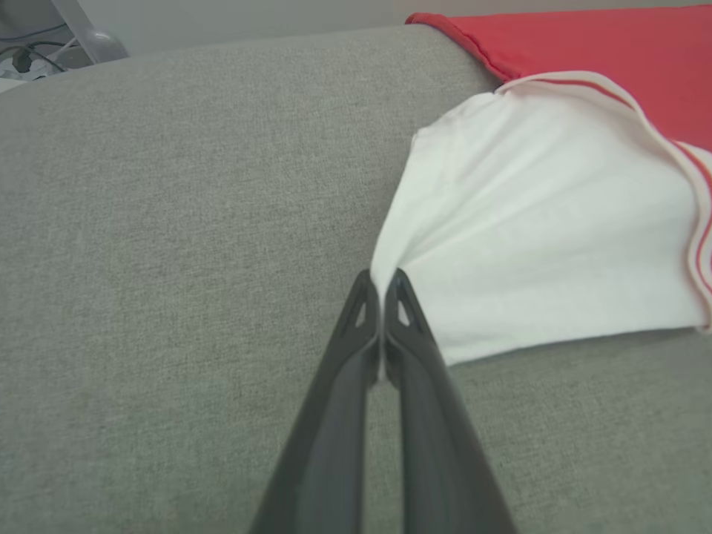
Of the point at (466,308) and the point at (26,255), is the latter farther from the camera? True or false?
True.
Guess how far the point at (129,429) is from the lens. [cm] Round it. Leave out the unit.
14
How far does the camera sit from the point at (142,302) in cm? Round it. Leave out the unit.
15
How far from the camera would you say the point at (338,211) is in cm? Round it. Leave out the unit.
17
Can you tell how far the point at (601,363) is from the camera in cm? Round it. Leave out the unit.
14
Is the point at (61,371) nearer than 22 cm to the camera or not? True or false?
True.
